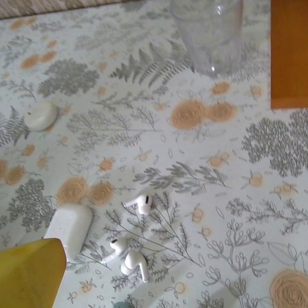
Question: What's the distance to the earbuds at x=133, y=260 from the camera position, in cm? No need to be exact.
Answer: Estimated at 23 centimetres.

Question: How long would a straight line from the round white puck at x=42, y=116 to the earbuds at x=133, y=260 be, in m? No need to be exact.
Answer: It comes to 0.26 metres.

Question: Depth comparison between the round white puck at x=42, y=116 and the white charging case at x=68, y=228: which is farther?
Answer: It's the round white puck.

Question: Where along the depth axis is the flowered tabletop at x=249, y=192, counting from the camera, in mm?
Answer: The flowered tabletop at x=249, y=192 sits about 251 millimetres away.

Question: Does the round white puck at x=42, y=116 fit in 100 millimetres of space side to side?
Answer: Yes

